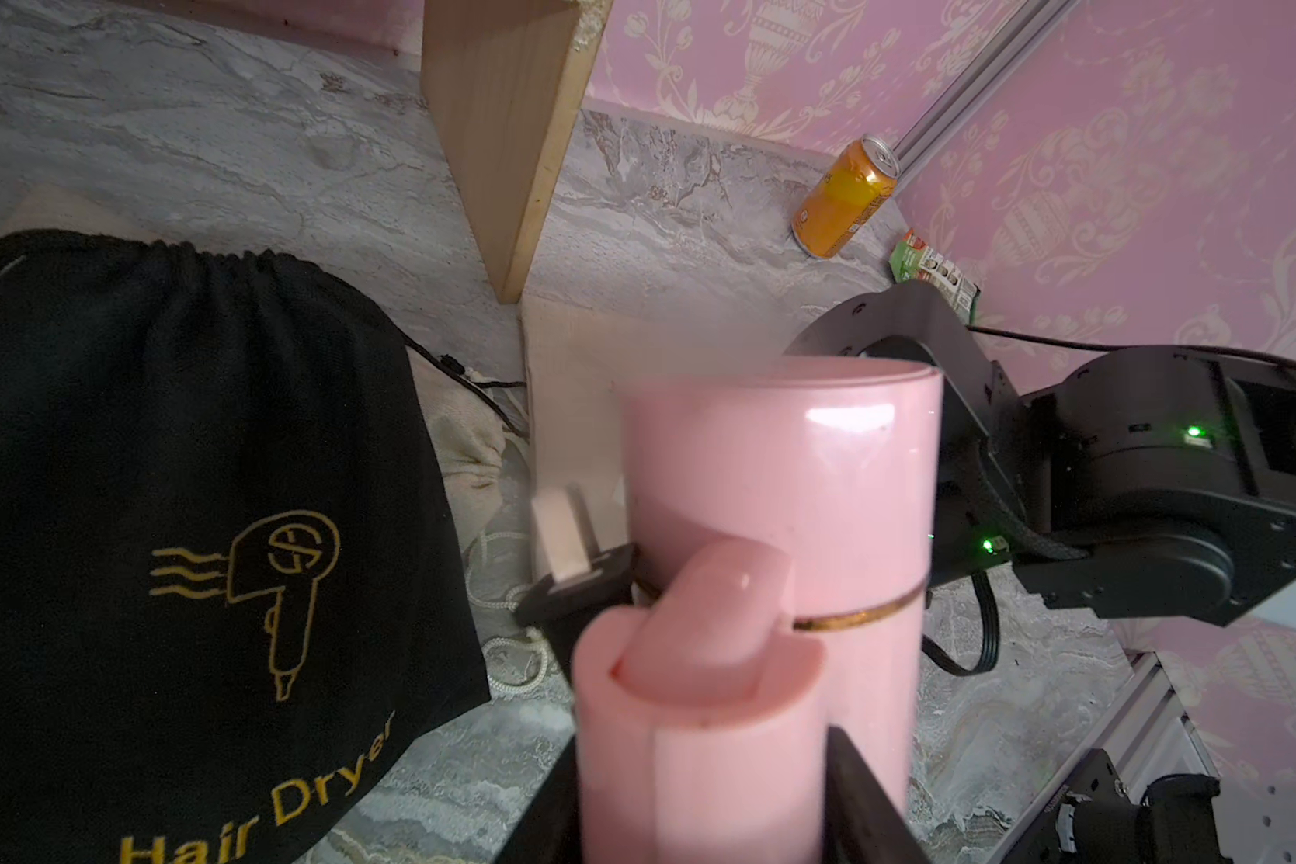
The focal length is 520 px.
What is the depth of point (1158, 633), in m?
0.66
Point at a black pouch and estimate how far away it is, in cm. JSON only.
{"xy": [222, 626], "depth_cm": 16.5}
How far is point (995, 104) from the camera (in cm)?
71.6
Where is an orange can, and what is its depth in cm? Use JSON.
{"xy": [859, 182], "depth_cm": 52.6}
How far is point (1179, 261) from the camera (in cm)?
59.2
